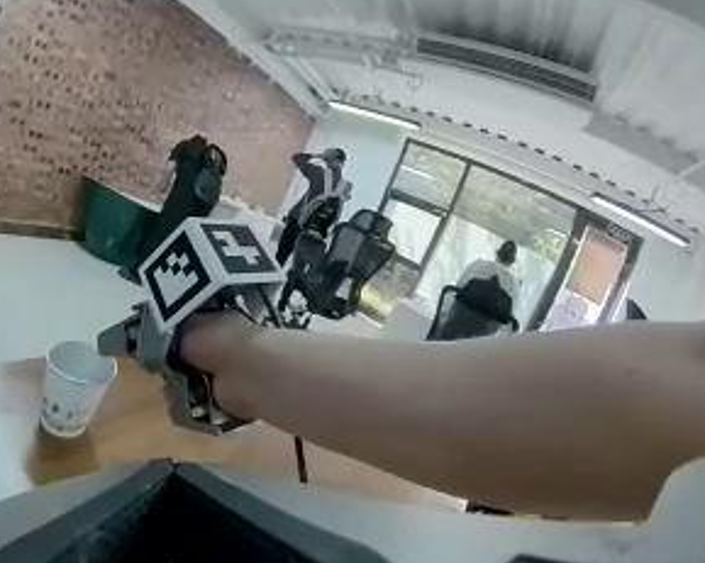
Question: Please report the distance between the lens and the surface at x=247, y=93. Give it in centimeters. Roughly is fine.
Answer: approx. 394 cm

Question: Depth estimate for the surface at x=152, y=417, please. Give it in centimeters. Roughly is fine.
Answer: approx. 39 cm

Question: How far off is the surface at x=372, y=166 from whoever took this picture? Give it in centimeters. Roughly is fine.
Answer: approx. 526 cm

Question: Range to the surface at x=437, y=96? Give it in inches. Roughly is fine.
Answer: approx. 171 in

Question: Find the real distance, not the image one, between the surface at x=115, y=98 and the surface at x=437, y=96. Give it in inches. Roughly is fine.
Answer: approx. 140 in

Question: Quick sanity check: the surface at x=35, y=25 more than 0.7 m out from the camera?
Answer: yes

